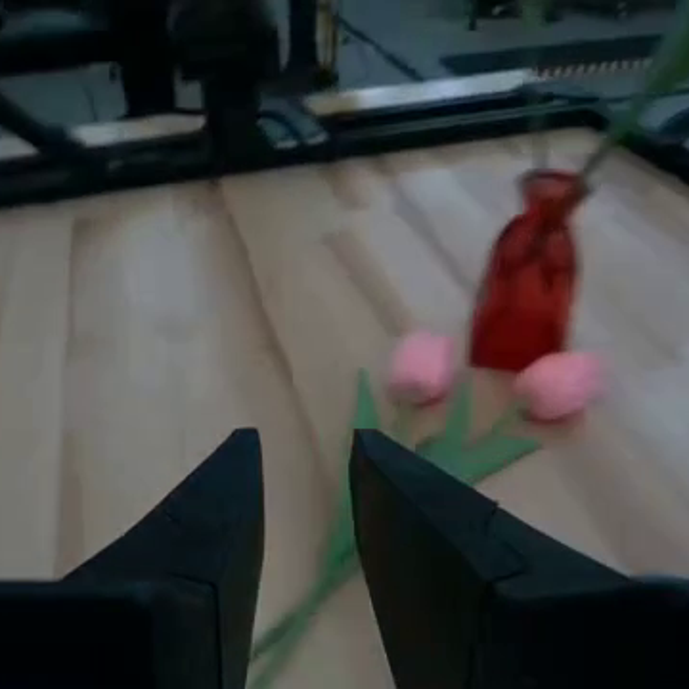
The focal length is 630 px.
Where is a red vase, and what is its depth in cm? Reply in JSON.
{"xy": [525, 297], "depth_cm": 34.0}
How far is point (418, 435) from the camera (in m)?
0.33
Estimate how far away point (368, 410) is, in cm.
34.8
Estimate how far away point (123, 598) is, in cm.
3.5
